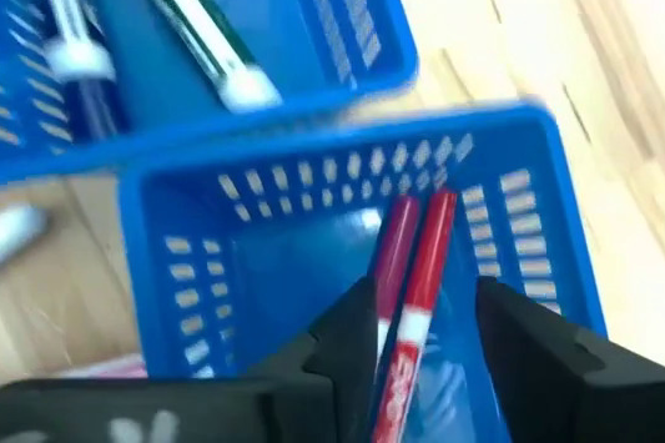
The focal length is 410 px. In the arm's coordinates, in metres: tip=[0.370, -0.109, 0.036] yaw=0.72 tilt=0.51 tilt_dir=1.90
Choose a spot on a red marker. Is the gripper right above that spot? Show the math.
Red marker: at (416, 293)
Where the gripper would land: (396, 284)
Offset right in the image ≈ 0.007 m
Offset up in the image ≈ -0.004 m
Image right, in the arm's axes = (cos(yaw), sin(yaw)) = (cos(0.72), sin(0.72)) = (0.752, 0.659)
Image up, in the arm's axes = (-sin(yaw), cos(yaw)) = (-0.659, 0.752)
Move = offset right · image right + offset up · image up = 0.007 · (0.752, 0.659) + (-0.004) · (-0.659, 0.752) = (0.008, 0.002) m
New position = tip + move = (0.370, -0.109) + (0.008, 0.002) = (0.378, -0.107) m
Length of the move = √(0.008² + 0.002²) = 0.008 m
Lined up (within 0.02 m)? 0.008 < 0.02, so yes
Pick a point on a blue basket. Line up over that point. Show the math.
Blue basket: at (535, 181)
Where the gripper would land: (396, 284)
Offset right in the image ≈ 0.034 m
Offset up in the image ≈ 0.031 m
Image right, in the arm's axes = (cos(yaw), sin(yaw)) = (cos(0.72), sin(0.72)) = (0.752, 0.659)
Image up, in the arm's axes = (-sin(yaw), cos(yaw)) = (-0.659, 0.752)
Move = offset right · image right + offset up · image up = 0.034 · (0.752, 0.659) + 0.031 · (-0.659, 0.752) = (0.005, 0.046) m
New position = tip + move = (0.370, -0.109) + (0.005, 0.046) = (0.375, -0.063) m
Length of the move = √(0.005² + 0.046²) = 0.046 m
Lined up before moving (within 0.02 m)? 0.046 ≥ 0.02, so no
